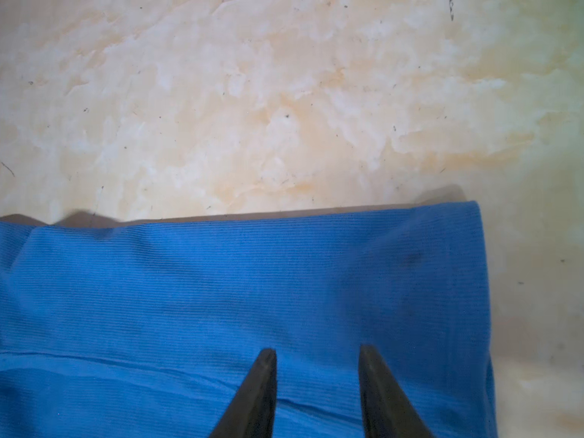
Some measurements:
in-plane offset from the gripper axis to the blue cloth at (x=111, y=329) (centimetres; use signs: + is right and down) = -13, 4
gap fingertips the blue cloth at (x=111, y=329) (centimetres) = 15
